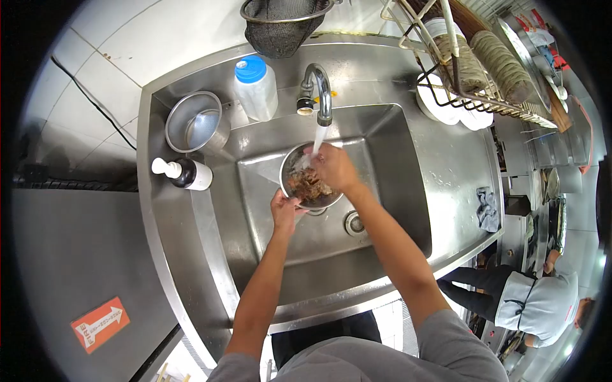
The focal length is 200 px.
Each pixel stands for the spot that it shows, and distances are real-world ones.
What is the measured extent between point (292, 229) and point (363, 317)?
0.39 meters

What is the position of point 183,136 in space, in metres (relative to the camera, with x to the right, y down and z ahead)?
(-0.353, -0.185, 0.429)

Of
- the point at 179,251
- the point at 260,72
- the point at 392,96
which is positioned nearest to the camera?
the point at 260,72

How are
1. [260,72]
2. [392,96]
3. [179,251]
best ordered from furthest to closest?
[392,96], [179,251], [260,72]

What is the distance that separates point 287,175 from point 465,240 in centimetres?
67.5

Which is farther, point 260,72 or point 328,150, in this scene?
point 328,150

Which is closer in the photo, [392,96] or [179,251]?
[179,251]

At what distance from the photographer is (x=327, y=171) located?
0.39 m

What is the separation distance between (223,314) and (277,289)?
0.21 metres

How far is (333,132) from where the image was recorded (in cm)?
81.3

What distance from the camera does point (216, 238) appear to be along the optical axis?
1.532 ft

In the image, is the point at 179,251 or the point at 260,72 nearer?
the point at 260,72

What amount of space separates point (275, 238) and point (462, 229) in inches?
25.25

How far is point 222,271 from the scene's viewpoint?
0.47 metres

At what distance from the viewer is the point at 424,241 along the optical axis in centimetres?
57.2

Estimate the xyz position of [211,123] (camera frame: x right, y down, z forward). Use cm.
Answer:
(-25.6, -20.7, 42.2)

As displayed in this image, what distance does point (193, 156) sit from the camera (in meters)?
0.45

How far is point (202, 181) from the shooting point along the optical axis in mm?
406

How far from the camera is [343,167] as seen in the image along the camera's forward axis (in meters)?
0.38

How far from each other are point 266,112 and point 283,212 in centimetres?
25.6

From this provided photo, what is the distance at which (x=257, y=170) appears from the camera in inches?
32.27

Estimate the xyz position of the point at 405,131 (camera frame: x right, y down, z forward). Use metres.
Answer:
(0.300, -0.234, 0.550)

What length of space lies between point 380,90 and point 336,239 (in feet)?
2.05
